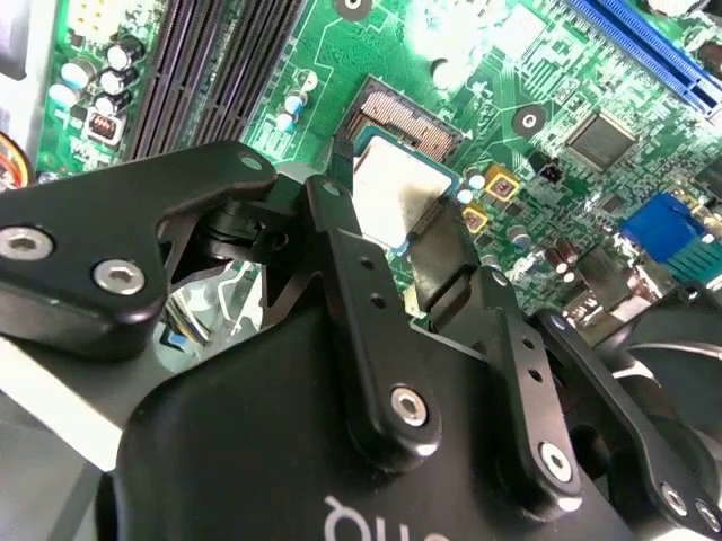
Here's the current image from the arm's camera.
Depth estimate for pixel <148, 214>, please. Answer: It's about 0.078 m away.
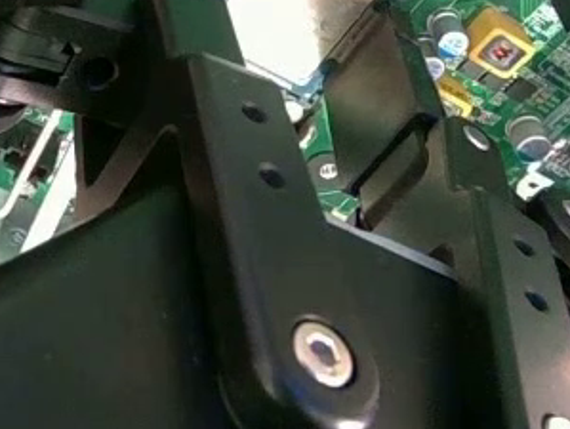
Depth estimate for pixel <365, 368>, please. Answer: It's about 0.071 m away.
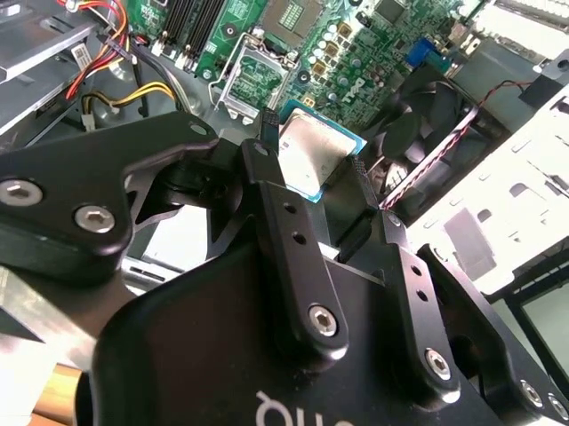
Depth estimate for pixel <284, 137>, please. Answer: It's about 0.149 m away.
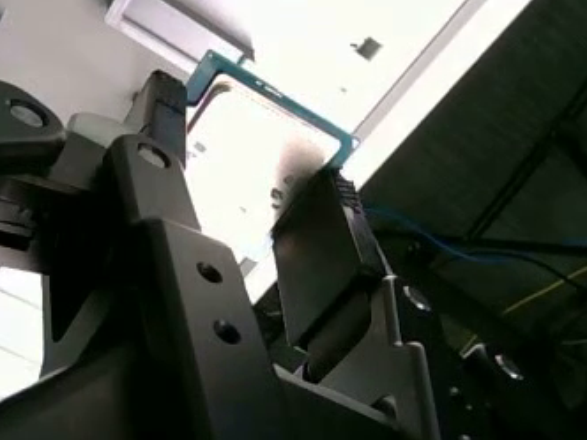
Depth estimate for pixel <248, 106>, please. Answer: It's about 0.148 m away.
